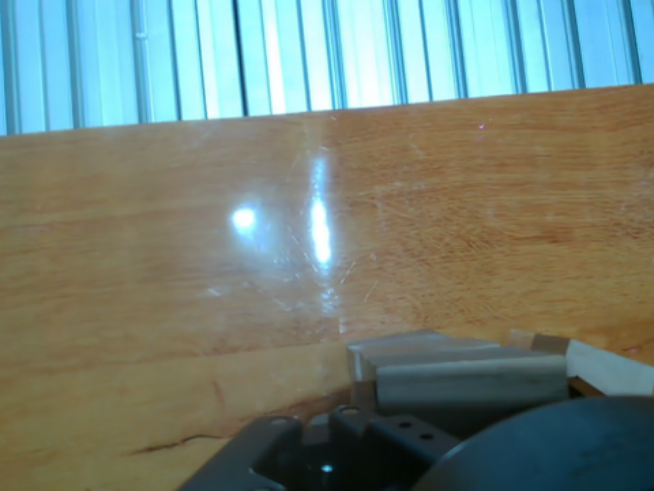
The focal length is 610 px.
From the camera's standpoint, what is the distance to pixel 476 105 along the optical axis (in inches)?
17.68

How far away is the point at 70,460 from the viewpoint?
0.421 m

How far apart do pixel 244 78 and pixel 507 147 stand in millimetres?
198

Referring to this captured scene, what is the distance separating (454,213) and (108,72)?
26.7cm

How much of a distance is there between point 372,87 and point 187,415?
265mm

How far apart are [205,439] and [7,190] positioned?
0.714 ft

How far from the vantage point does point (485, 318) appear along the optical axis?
0.435 metres

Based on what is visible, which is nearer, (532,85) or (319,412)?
(319,412)

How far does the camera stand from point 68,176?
1.441 ft

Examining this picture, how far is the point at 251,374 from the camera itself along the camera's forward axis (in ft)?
1.406

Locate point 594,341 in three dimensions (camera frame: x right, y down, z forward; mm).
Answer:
(193, 69, 434)

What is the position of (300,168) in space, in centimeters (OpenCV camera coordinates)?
(-1.9, -5.5, 44.2)

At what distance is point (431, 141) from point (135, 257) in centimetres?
22.4

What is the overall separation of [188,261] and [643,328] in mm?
329

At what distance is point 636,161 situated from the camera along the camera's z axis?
44.7 cm

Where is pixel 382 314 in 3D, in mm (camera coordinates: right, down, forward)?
(39, 49, 434)

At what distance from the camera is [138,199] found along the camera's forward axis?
438 mm

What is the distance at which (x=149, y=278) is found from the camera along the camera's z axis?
43.3 centimetres

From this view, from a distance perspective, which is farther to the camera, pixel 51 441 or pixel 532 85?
pixel 532 85

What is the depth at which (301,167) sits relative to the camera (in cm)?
44.3
